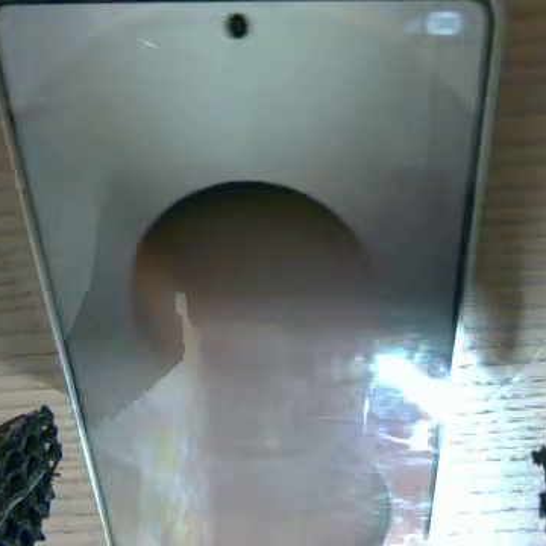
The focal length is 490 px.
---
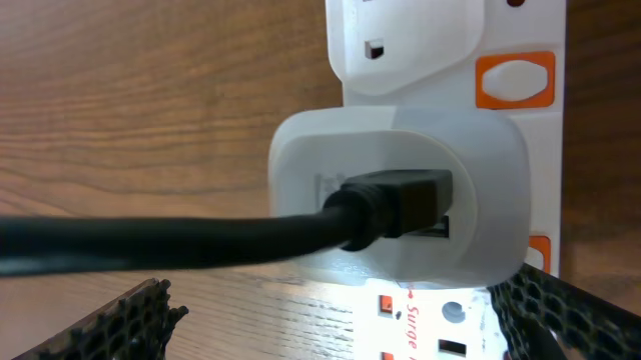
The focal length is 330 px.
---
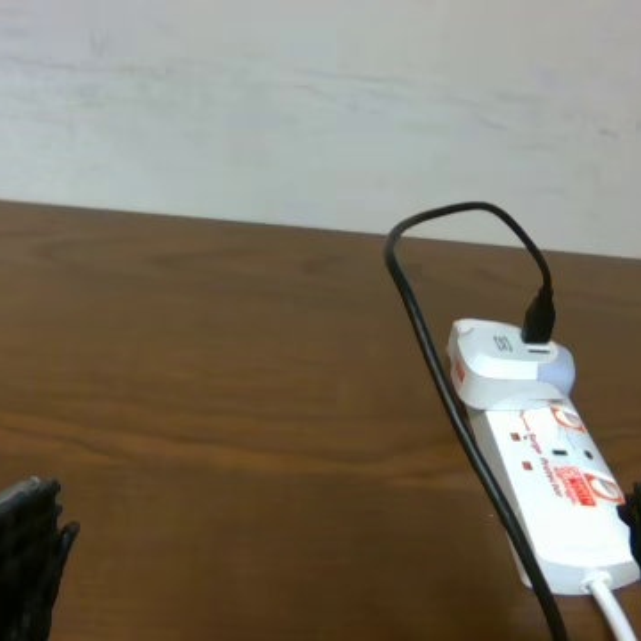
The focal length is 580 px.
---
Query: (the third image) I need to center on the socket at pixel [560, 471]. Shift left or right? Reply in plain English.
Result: Aligning the TCP with the socket at pixel [560, 471] requires a shift to the right.
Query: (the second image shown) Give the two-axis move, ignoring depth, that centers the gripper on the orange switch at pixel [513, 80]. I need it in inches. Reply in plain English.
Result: Aiming the tool tip at the orange switch at pixel [513, 80] without moving forward requires 2.3 in right and 2.3 in up.
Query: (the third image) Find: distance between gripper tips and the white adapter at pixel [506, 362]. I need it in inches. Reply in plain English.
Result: The gap between the jaw tips and the white adapter at pixel [506, 362] is about 10.6 in.
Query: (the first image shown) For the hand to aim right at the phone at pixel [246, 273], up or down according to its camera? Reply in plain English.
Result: For pointing at the phone at pixel [246, 273], the required shift in the wrist image is up.
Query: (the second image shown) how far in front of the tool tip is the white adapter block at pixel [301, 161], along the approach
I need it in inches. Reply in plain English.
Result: Measured along the approach axis, the fingertips are short of the white adapter block at pixel [301, 161] by 0.5 in.
